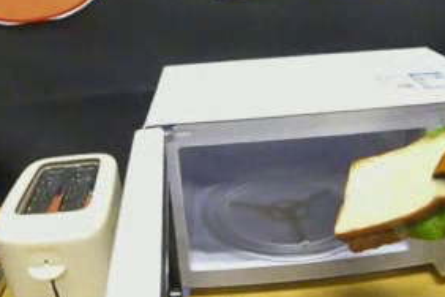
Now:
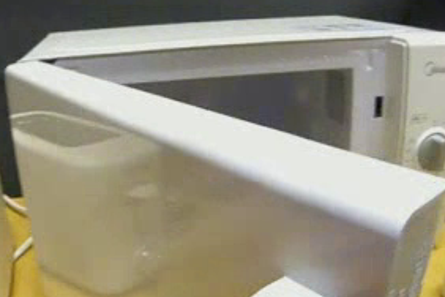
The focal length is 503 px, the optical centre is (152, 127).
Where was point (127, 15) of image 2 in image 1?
[236, 43]
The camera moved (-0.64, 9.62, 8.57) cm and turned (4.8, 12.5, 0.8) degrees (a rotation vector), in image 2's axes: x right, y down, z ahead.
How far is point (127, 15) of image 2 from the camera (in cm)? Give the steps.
In image 1: (236, 43)
Lens distortion: too large to triangulate
Estimated depth ≈ 76.5 cm
